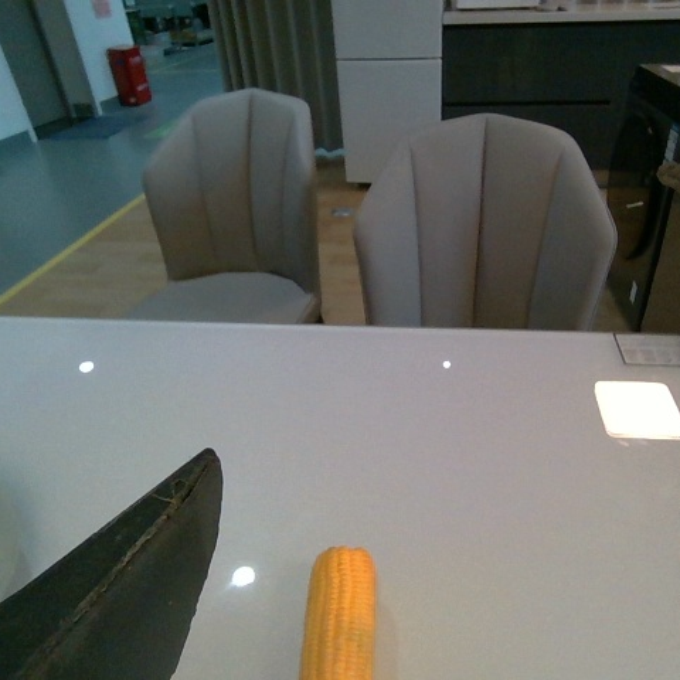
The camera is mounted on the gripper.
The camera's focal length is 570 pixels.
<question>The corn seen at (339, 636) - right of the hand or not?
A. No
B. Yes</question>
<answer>A.</answer>
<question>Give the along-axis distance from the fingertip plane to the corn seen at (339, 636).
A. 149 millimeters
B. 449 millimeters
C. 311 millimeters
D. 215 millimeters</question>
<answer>A.</answer>
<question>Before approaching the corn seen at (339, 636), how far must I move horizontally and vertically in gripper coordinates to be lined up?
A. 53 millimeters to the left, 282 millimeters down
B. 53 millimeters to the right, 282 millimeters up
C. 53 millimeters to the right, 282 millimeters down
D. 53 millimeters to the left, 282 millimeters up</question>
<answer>A.</answer>
